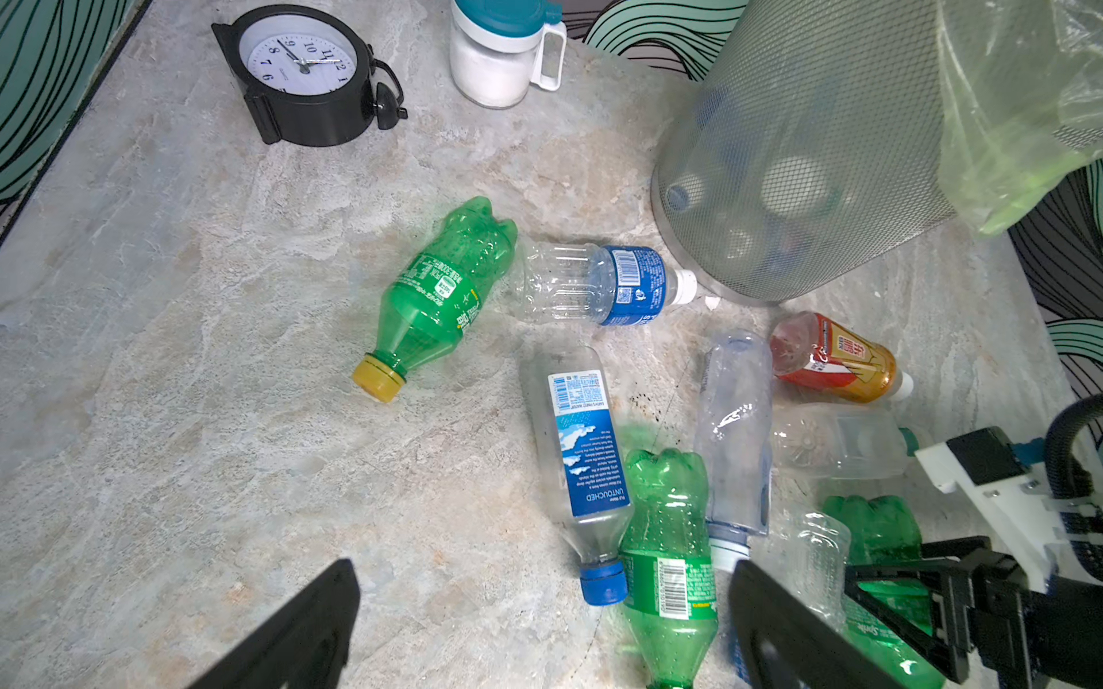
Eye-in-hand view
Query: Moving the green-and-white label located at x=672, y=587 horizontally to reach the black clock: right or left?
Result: Left.
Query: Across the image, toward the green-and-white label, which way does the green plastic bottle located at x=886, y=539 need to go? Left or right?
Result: Left.
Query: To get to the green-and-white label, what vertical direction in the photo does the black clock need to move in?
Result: Down.
